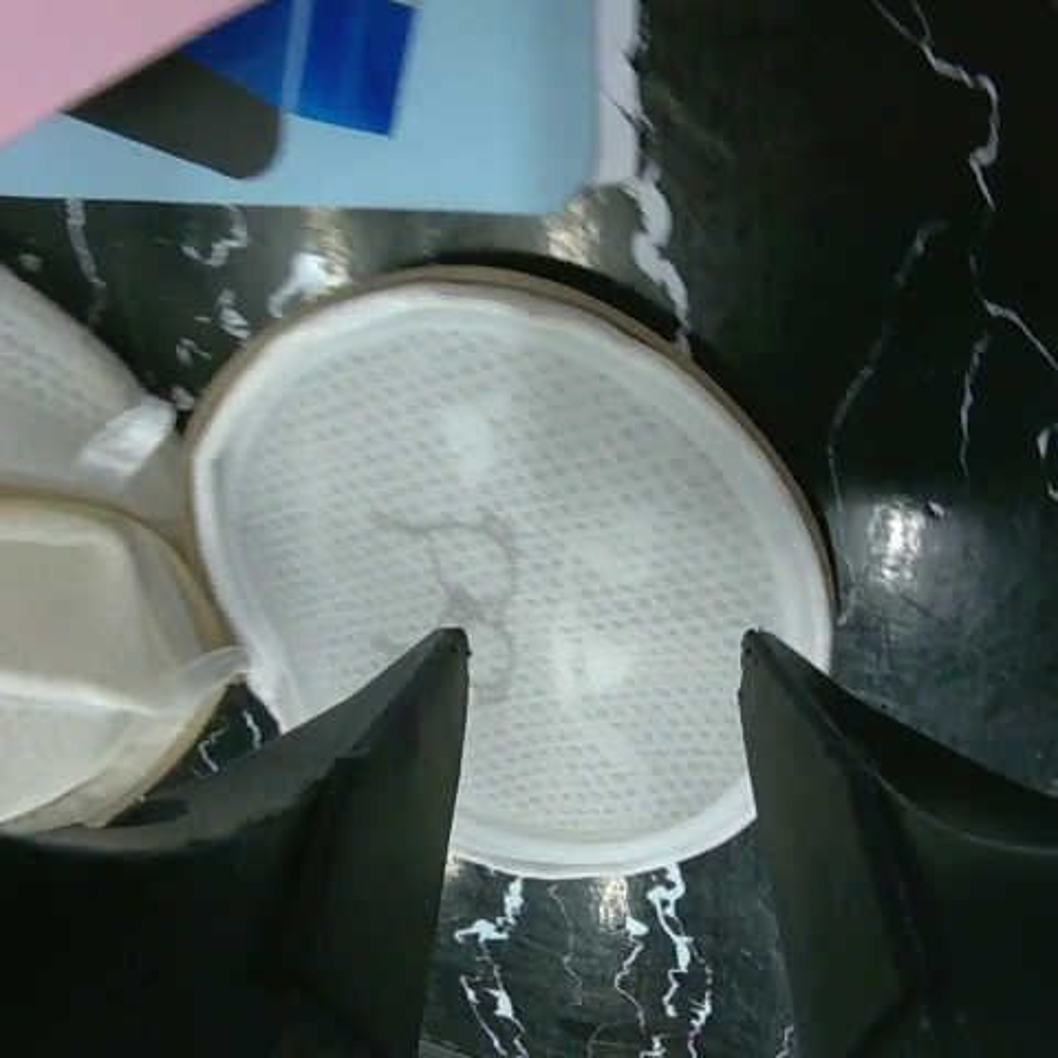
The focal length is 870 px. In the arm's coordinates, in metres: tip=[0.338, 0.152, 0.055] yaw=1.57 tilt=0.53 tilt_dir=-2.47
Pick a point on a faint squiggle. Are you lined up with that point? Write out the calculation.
Faint squiggle: at (472, 580)
Spot straight below the gripper: (668, 545)
Error right in the image ≈ -0.050 m
Error up in the image ≈ -0.019 m
Image right, in the arm's axes = (cos(yaw), sin(yaw)) = (cos(1.57), sin(1.57)) = (0.001, 1.000)
Image up, in the arm's axes = (-sin(yaw), cos(yaw)) = (-1.000, 0.001)
Move = error right × image right + error up × image up = -0.050 × (0.001, 1.000) + (-0.019) × (-1.000, 0.001) = (0.019, -0.050) m
New position = tip + move = (0.338, 0.152) + (0.019, -0.050) = (0.357, 0.102) m
Distance to move = √(0.019² + (-0.050)²) = 0.053 m
Lined up (within 0.02 m)? 0.053 ≥ 0.02, so no
